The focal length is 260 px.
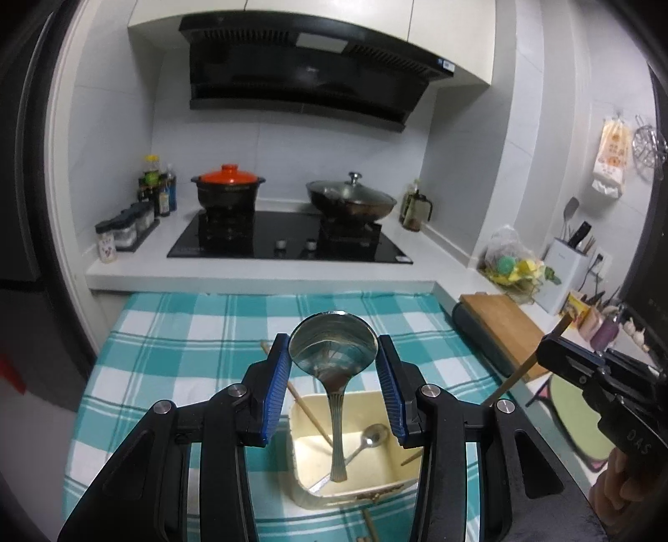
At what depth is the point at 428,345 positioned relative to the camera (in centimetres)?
55.9

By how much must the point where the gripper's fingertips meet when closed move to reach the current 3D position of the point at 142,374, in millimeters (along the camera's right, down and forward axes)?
(-342, 143, 217)

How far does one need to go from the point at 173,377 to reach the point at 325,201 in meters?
0.635

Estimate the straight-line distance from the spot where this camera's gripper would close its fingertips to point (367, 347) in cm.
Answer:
2.8

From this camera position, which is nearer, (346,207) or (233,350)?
(233,350)

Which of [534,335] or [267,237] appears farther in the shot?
[267,237]

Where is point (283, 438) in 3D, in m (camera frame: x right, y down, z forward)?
(-0.072, 0.242, 0.325)

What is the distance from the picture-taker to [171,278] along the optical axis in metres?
0.533

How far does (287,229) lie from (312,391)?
0.597m

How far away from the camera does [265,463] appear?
0.283m

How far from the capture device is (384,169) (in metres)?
1.098

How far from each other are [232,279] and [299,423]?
0.394m

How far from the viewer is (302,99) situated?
78.9 cm

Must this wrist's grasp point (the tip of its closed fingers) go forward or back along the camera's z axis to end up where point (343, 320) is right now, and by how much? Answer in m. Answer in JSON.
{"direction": "back", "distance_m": 0.020}

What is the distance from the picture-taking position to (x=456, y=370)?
19.44 inches

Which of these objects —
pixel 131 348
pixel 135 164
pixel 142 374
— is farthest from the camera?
pixel 135 164

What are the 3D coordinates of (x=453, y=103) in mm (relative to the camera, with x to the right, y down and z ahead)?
(528, -750, 842)

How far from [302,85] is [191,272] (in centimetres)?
71.7

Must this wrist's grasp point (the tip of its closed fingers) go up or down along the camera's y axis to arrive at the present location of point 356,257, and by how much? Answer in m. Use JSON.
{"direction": "up", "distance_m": 0.089}

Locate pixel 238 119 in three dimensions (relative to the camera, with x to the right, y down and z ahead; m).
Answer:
(-0.375, -0.626, 0.846)

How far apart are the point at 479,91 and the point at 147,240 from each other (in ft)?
4.271

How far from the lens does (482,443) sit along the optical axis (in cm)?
6.1

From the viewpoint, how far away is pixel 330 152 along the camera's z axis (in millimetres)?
1011

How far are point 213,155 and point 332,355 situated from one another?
3.504 ft

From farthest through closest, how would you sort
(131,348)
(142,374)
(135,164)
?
(135,164) → (131,348) → (142,374)

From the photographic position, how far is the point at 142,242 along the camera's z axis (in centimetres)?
64.1

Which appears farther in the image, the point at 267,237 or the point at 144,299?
the point at 267,237
